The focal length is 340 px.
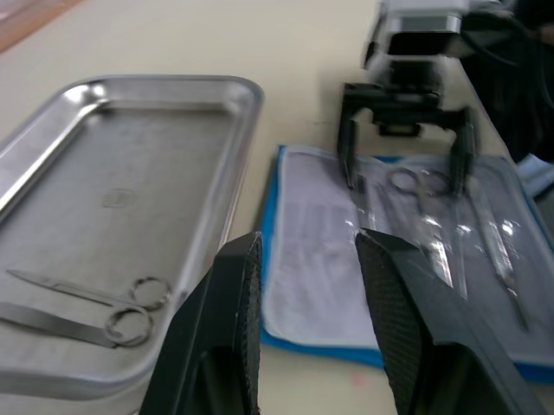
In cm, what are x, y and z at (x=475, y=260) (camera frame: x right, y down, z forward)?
(12.0, 3.3, 20.3)

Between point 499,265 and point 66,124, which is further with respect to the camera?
point 66,124

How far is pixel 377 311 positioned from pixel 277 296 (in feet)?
0.40

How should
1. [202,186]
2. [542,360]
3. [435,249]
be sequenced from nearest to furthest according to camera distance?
[542,360], [435,249], [202,186]

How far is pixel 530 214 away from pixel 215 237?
0.694 ft

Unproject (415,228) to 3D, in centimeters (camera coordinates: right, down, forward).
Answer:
(9.2, 1.5, 22.5)

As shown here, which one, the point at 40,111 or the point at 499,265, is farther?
the point at 40,111

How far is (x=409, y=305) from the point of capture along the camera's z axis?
63 mm

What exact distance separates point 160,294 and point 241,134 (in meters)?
0.16

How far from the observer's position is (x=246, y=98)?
0.34m

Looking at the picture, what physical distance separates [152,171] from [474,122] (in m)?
0.26

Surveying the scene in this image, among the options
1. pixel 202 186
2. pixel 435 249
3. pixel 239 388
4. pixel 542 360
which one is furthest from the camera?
pixel 202 186

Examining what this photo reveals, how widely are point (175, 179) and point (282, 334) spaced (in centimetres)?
16.5

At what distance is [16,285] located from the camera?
232mm

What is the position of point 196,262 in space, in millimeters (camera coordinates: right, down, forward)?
(-54, 38, 226)

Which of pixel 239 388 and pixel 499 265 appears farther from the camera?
pixel 499 265

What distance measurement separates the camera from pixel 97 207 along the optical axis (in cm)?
27.6

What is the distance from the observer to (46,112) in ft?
1.05

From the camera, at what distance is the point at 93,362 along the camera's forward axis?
18.7 cm

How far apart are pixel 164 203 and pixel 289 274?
12.3 centimetres

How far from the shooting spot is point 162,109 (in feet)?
1.20

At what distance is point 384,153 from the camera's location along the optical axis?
28.8 cm

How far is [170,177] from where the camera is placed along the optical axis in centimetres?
29.1
